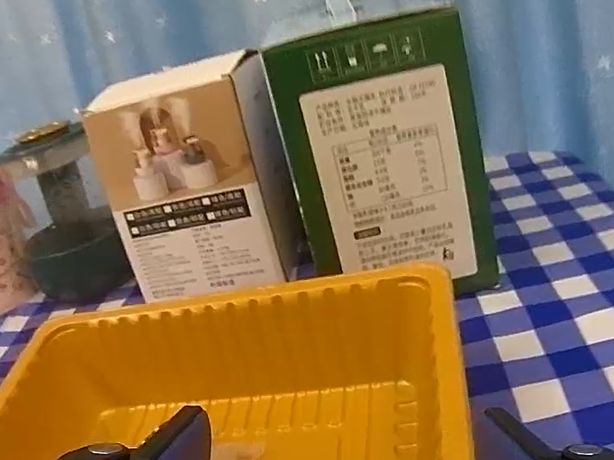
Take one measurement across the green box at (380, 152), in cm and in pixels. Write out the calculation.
Real span ≈ 12.5 cm
Opposite edges: (291, 170), (478, 134)
Apparent span = sqrt((478 - 291)^2 + (170 - 134)^2) = 190 px
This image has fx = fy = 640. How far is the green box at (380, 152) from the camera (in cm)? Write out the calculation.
Depth = focal length * real span / apparent span = 640 * 12.5 / 190 = 42.1 cm
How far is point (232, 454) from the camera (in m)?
0.342
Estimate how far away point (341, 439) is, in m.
0.351
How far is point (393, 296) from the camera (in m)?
0.362
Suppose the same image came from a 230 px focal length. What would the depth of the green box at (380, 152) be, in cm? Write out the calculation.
Depth = focal length * real span / apparent span = 230 * 12.5 / 190 = 15.1 cm
